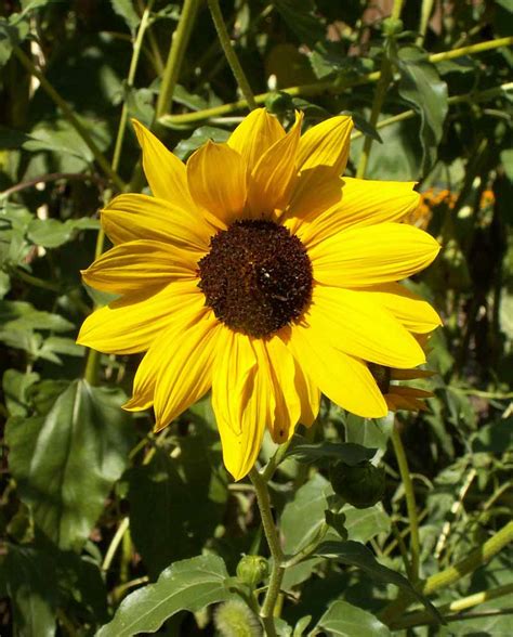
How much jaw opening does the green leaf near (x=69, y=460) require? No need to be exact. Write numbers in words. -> Four centimetres
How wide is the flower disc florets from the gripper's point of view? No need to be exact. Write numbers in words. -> Three centimetres
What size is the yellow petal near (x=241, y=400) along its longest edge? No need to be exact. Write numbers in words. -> Four centimetres
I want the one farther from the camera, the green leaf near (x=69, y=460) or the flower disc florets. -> The green leaf
